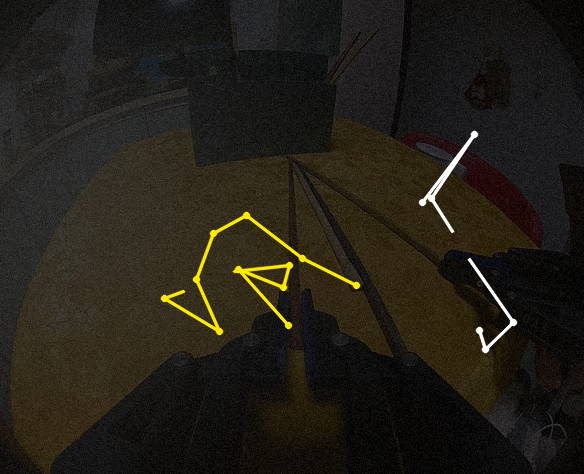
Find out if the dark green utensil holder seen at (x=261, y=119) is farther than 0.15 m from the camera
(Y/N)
Y
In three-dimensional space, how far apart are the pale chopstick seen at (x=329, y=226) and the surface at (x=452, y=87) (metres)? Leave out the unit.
2.137
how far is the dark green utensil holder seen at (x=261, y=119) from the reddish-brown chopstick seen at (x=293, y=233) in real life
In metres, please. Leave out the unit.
0.187
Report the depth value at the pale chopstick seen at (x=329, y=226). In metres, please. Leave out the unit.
0.182
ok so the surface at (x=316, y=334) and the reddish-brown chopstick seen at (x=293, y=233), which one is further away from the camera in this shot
reddish-brown chopstick seen at (x=293, y=233)
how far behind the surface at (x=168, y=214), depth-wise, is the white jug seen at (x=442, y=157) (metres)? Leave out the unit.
0.321
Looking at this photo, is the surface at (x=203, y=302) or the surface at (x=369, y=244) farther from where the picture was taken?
surface at (x=369, y=244)
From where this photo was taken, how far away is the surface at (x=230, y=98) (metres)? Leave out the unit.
0.236
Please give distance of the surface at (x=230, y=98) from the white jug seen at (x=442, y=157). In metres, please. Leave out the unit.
0.592
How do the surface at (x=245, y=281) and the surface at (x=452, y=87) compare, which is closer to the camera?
surface at (x=245, y=281)
